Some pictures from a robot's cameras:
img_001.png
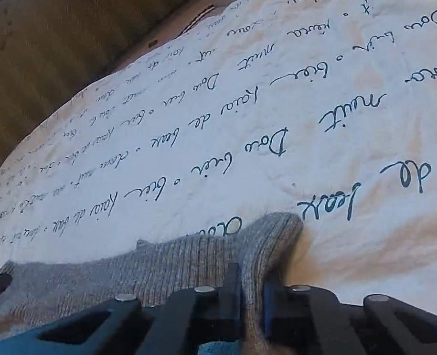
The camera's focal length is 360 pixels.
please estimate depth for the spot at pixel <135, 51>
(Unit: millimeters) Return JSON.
{"answer_mm": 1007}
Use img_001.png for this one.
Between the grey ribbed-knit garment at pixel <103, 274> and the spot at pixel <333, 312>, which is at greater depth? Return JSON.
{"answer": "grey ribbed-knit garment at pixel <103, 274>"}
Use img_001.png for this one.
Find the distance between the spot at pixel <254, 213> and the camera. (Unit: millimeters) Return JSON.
{"answer_mm": 190}
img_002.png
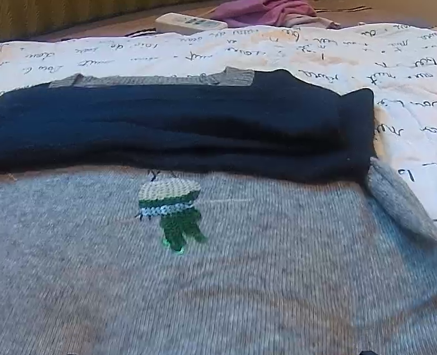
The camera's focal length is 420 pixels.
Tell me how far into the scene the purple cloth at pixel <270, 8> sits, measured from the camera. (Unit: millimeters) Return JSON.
{"answer_mm": 852}
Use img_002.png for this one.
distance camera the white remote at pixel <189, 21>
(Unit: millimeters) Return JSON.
{"answer_mm": 855}
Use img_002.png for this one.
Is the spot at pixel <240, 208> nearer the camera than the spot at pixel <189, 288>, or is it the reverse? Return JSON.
{"answer": "spot at pixel <189, 288>"}
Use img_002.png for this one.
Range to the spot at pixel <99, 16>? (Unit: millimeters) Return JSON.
{"answer_mm": 1118}
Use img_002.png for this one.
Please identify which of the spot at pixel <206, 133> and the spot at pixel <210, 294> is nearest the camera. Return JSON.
{"answer": "spot at pixel <210, 294>"}
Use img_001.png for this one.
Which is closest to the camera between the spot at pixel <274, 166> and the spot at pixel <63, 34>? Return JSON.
{"answer": "spot at pixel <274, 166>"}
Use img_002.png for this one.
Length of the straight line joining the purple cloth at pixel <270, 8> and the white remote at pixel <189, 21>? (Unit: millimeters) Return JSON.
{"answer_mm": 175}
